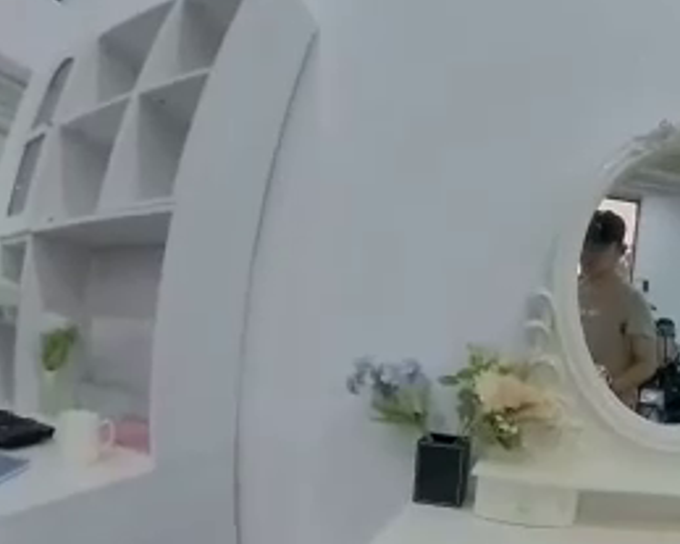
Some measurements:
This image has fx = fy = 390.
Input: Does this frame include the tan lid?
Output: no
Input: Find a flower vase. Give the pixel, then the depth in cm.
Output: (473, 419), 65.3 centimeters
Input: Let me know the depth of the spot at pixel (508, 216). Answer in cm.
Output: 83.9 centimeters
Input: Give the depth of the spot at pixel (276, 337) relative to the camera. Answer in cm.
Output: 107.4 centimeters
